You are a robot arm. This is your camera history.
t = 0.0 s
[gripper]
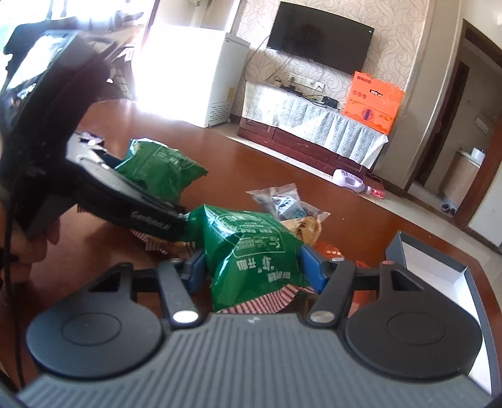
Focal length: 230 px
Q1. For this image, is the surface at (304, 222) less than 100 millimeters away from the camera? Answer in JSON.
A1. {"estimate": false}

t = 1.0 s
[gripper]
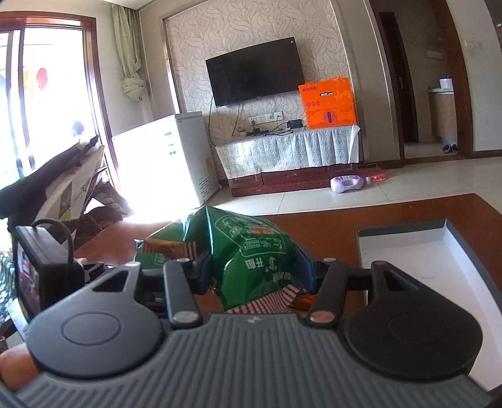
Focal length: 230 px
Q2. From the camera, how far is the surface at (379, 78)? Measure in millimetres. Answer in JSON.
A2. {"estimate_mm": 1774}

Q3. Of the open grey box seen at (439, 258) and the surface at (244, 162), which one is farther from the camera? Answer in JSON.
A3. {"estimate": "surface at (244, 162)"}

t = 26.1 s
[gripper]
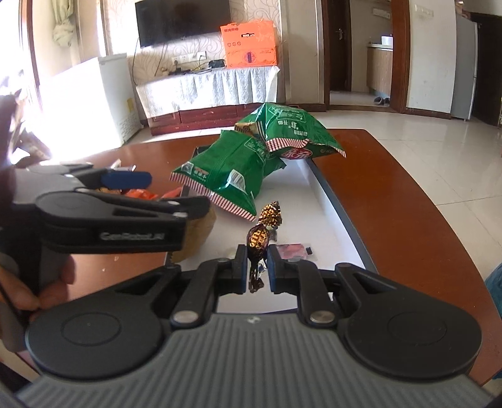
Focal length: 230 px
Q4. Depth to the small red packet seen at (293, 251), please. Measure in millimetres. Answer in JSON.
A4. {"estimate_mm": 228}

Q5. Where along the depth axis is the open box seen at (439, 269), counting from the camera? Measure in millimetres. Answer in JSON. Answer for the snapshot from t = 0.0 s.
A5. {"estimate_mm": 290}

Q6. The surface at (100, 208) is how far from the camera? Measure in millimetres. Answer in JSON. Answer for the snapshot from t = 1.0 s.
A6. {"estimate_mm": 1240}

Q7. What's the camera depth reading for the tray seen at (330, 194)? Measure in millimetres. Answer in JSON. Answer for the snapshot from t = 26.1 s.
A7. {"estimate_mm": 254}

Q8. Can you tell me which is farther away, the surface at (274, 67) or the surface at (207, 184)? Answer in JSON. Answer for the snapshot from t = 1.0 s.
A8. {"estimate": "surface at (207, 184)"}

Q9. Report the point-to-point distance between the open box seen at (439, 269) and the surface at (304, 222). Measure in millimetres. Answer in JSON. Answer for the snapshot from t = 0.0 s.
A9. {"estimate_mm": 299}

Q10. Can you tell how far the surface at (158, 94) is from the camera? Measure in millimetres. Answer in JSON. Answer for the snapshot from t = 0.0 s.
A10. {"estimate_mm": 1934}

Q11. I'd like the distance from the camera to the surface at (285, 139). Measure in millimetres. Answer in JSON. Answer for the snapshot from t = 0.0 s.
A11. {"estimate_mm": 1929}

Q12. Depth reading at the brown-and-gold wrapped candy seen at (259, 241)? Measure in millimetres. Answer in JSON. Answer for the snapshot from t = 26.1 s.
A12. {"estimate_mm": 127}

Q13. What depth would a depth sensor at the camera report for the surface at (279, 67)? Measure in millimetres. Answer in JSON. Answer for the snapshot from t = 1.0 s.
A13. {"estimate_mm": 1955}

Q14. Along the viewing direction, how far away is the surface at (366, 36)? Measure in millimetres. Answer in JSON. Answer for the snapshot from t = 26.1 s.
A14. {"estimate_mm": 2628}

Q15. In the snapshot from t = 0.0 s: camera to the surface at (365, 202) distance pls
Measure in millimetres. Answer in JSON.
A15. {"estimate_mm": 456}

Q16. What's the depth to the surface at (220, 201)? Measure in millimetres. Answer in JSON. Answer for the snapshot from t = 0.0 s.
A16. {"estimate_mm": 322}

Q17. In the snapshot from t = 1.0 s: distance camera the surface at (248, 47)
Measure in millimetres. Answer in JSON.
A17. {"estimate_mm": 1931}

